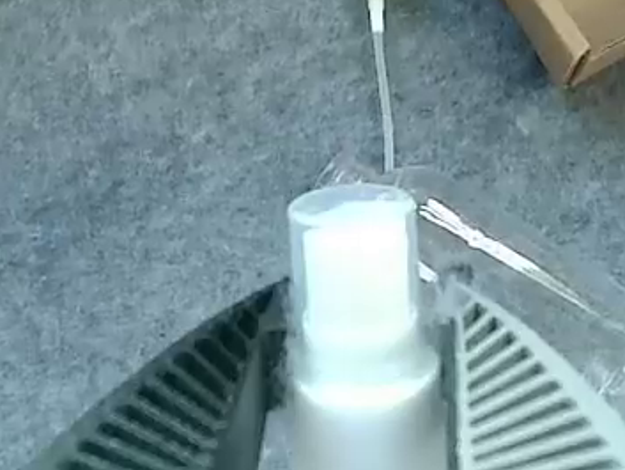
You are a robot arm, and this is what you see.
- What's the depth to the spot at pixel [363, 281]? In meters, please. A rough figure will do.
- Close to 0.12 m.
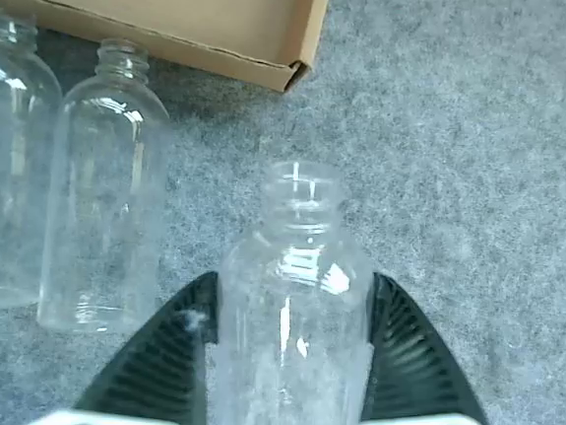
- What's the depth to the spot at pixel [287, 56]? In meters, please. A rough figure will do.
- Close to 0.19 m.
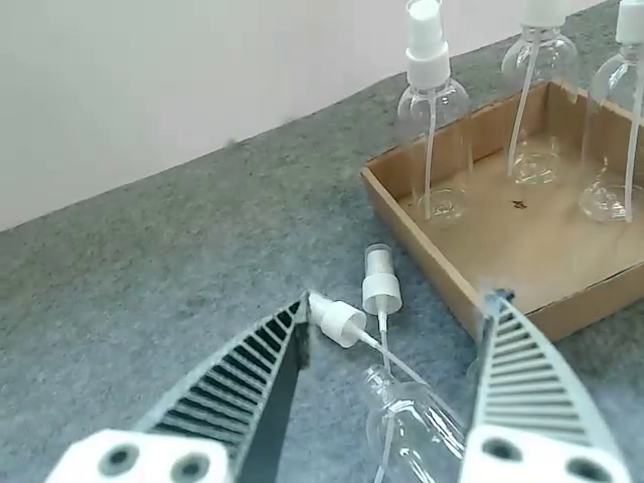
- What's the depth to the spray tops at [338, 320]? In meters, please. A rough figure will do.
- Close to 0.26 m.
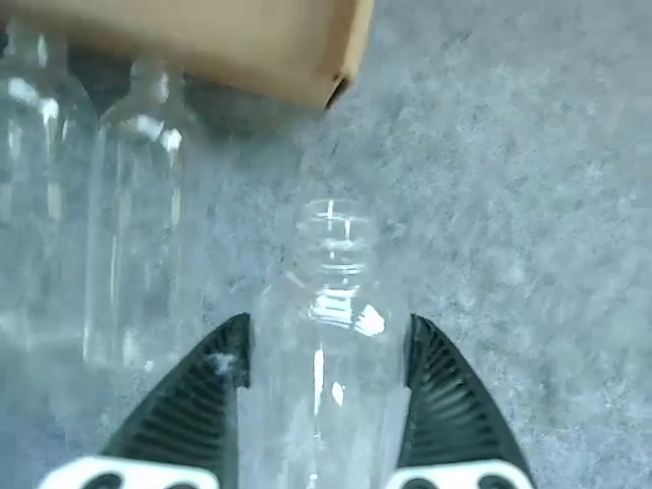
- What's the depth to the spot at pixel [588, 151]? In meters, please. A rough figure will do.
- Close to 0.23 m.
